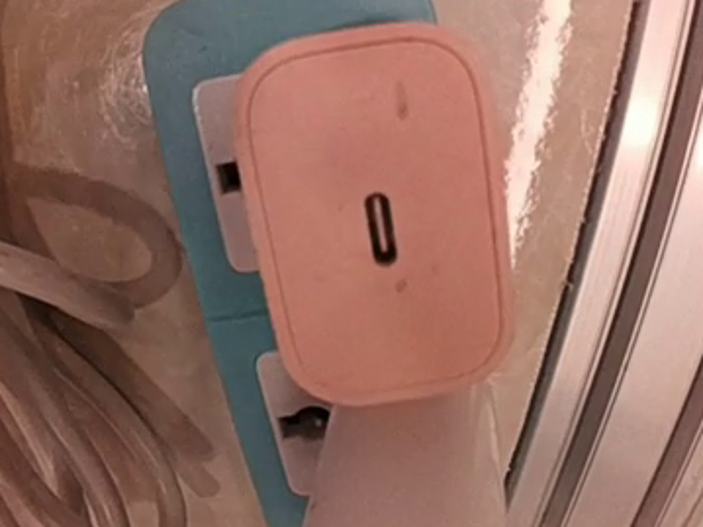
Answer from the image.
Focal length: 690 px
From what you can see, is the pink charger narrow enough to fit between fingers opened to 2 inches?
=> yep
right or left: where does the teal power strip have to go to get to the pink charger?
=> right
If the robot picked up the teal power strip and carried it over to the pink charger, would it move up or down in the image?
=> down
